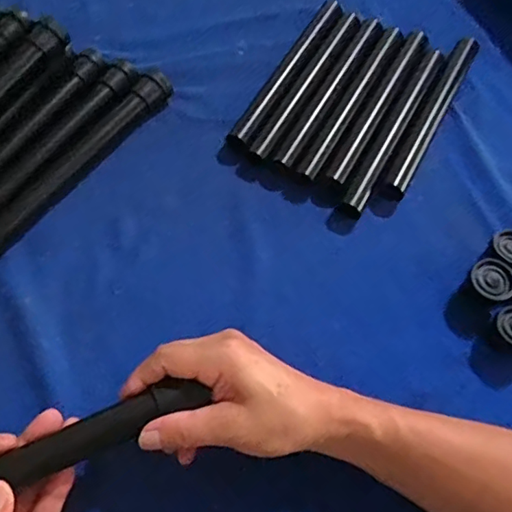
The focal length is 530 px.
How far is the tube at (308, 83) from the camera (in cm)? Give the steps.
Opposite edges: (355, 15), (255, 154)
Real size: about 17.5 cm
Size in the image = sqrt((355 - 255)^2 + (154 - 15)^2) = 171 px
Distance from the camera = focal length * real size / size in the image = 530 * 17.5 / 171 = 54.2 cm
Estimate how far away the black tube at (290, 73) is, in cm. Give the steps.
Opposite edges: (337, 1), (232, 143)
Real size: about 18.3 cm
Size in the image = sqrt((337 - 232)^2 + (143 - 1)^2) = 177 px
Distance from the camera = focal length * real size / size in the image = 530 * 18.3 / 177 = 54.8 cm
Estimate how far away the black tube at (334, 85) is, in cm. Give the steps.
Opposite edges: (377, 20), (281, 164)
Real size: about 17.3 cm
Size in the image = sqrt((377 - 281)^2 + (164 - 20)^2) = 173 px
Distance from the camera = focal length * real size / size in the image = 530 * 17.3 / 173 = 53.0 cm
